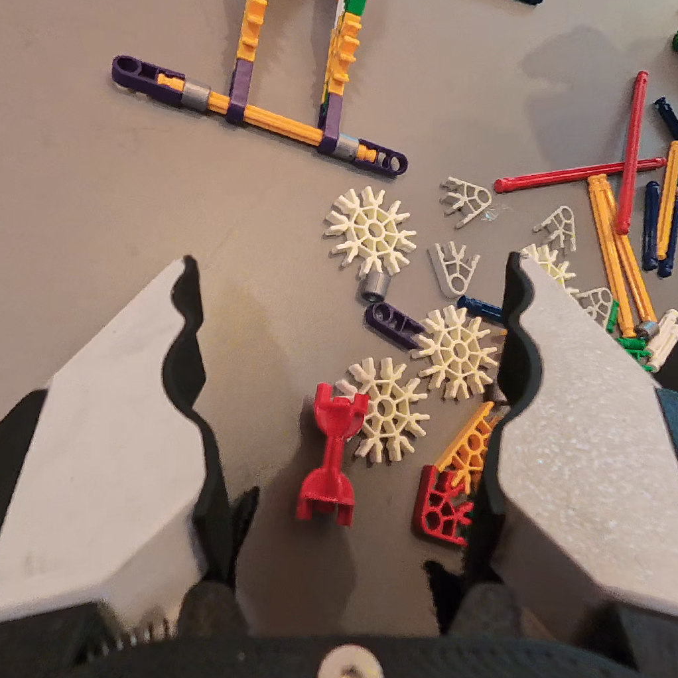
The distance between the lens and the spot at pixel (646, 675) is 54 millimeters.
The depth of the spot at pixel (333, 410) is 180 millimeters.
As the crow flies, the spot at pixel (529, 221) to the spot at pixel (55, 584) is 242 millimeters.
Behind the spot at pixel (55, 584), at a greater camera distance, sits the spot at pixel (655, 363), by 195 millimeters.
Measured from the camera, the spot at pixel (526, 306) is 107 millimeters away.
